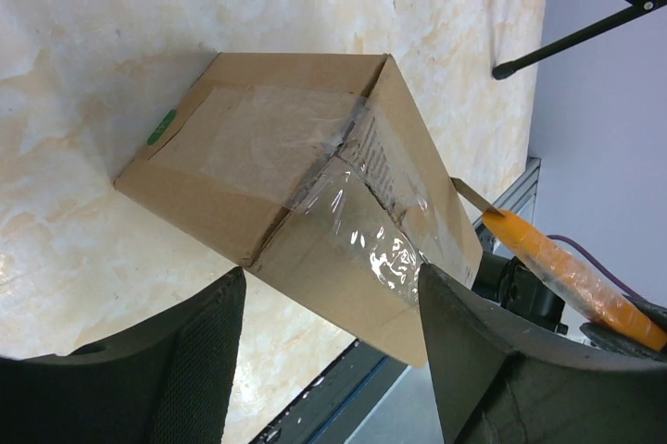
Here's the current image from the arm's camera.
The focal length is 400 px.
What would a ruler say the box at pixel (287, 166) is, lengthwise, in inches? A rough figure will do.
8 inches
Is the box at pixel (287, 166) farther from the camera than the cutter at pixel (565, 272), or is it the other way around?
the cutter
For a two-finger grasp, how wide is the box at pixel (287, 166), in inches? A rough figure will do.
4 inches
